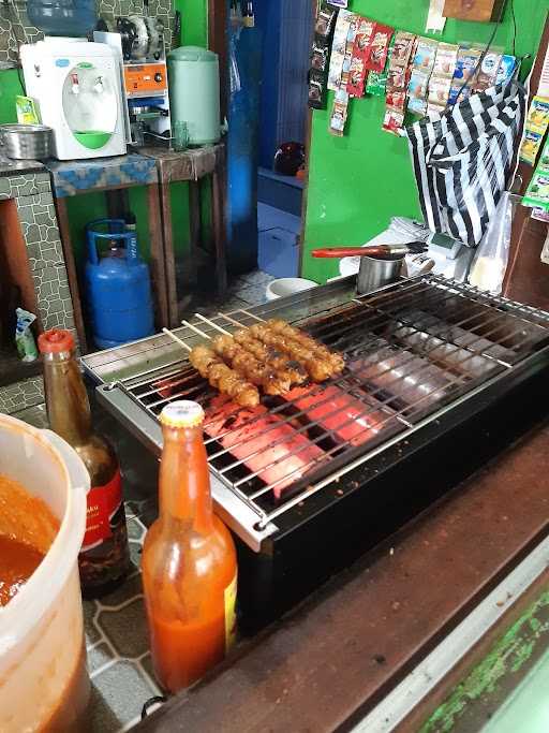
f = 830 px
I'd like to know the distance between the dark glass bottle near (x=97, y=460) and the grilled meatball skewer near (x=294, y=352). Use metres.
roughly 0.30 metres
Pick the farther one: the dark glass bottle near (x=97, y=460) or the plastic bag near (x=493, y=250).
the plastic bag
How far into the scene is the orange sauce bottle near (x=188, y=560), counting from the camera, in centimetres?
roughly 71 centimetres
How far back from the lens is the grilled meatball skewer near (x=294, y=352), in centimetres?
roughly 100 centimetres
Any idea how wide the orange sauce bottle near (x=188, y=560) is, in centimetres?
roughly 8 centimetres
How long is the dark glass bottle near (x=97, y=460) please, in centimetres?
roughly 26 centimetres
